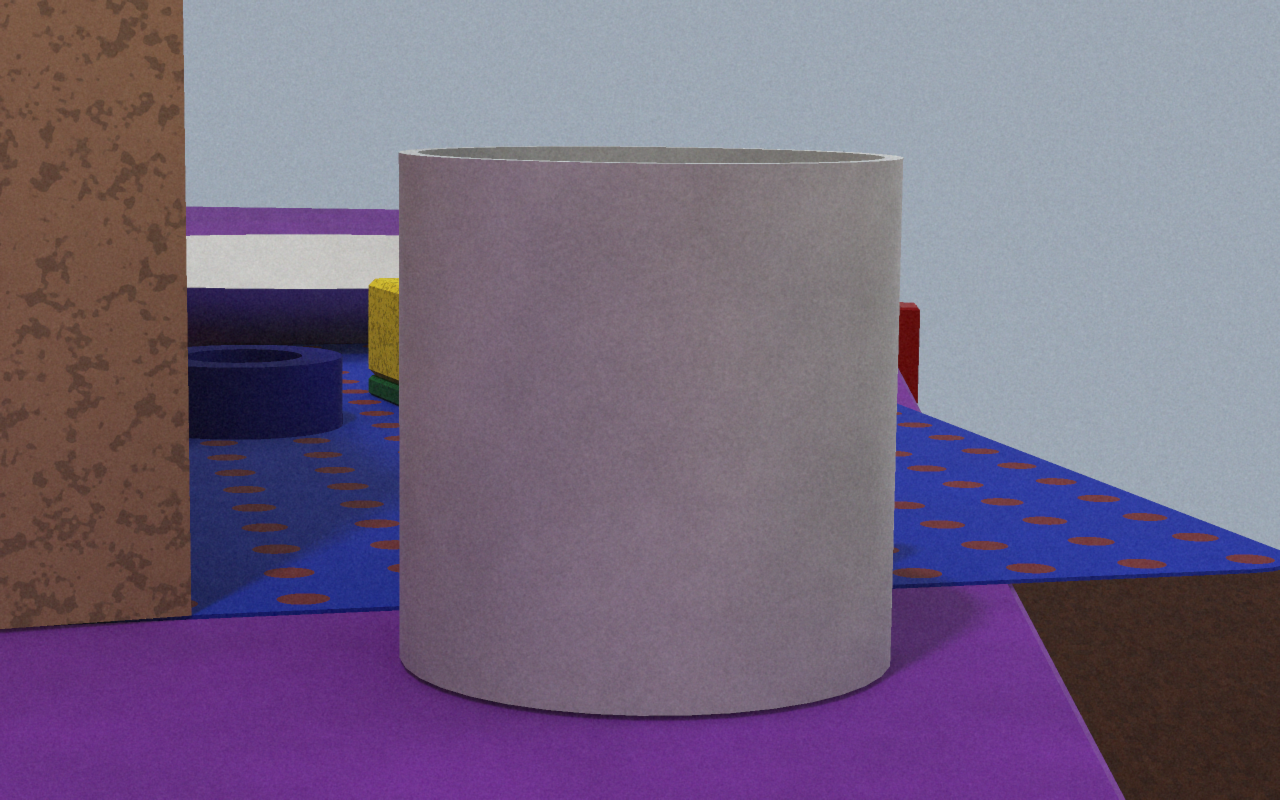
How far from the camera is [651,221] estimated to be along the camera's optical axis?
0.358m

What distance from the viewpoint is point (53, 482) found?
42.1cm

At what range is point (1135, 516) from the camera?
541 mm

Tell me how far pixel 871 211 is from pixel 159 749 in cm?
13.4

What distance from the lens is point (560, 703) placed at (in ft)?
1.215

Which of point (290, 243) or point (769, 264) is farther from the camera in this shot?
point (290, 243)

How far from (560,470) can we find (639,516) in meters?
0.014

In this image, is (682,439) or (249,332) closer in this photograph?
(682,439)

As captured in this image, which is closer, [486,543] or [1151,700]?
[486,543]

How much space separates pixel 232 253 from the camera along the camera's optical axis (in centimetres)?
104.3

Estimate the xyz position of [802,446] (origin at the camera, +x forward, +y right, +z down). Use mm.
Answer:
(370, 25, 7)

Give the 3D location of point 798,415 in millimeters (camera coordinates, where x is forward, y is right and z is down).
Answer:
(369, 24, 2)

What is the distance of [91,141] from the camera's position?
415mm

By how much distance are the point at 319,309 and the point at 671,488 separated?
48.0 cm

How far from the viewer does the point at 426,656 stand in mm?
387

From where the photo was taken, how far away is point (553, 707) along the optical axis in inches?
14.60

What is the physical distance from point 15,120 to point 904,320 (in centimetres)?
336.3

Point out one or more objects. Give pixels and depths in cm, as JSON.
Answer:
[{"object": "mug", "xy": [647, 424], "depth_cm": 36.2}]
